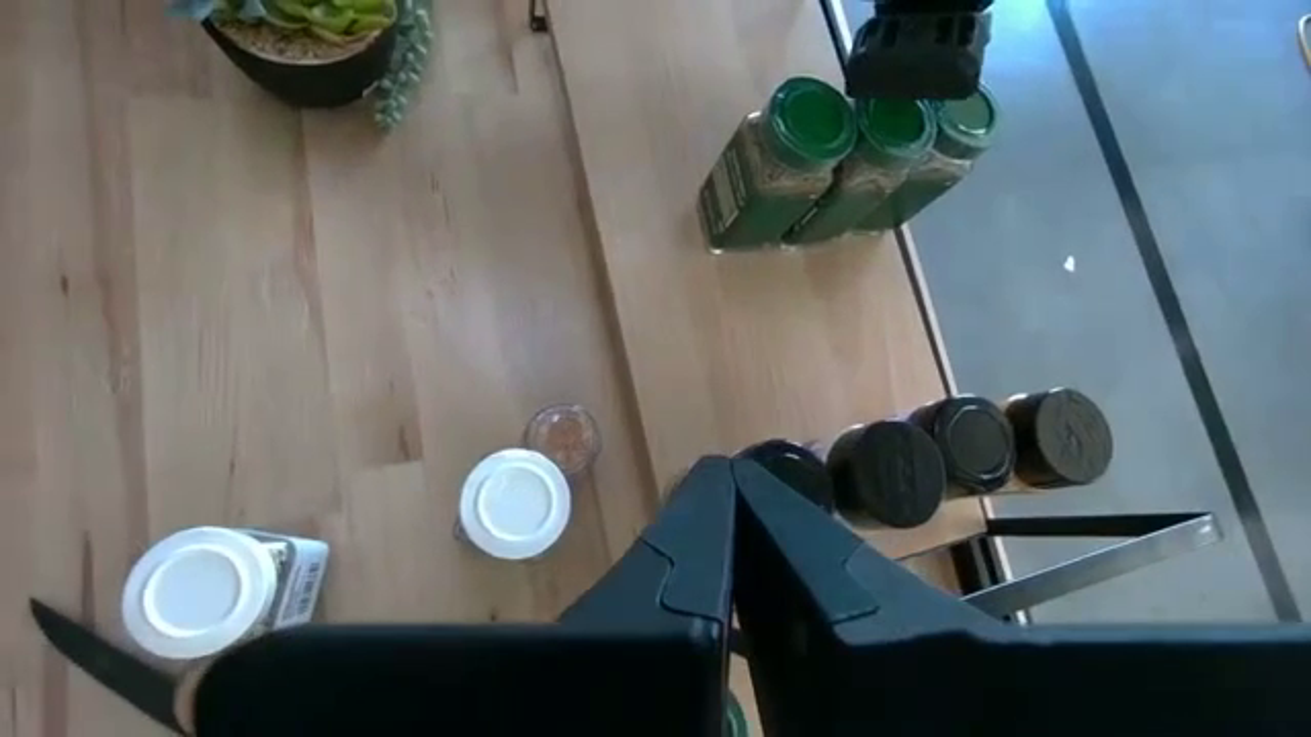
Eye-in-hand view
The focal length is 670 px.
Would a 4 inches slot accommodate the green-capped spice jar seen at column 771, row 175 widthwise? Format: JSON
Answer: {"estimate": true}
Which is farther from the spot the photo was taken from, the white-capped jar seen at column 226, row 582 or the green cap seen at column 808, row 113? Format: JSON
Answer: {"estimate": "green cap"}
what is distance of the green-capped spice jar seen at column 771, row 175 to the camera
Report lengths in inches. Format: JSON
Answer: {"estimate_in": 12.4}
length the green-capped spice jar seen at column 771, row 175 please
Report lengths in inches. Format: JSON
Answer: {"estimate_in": 4.2}
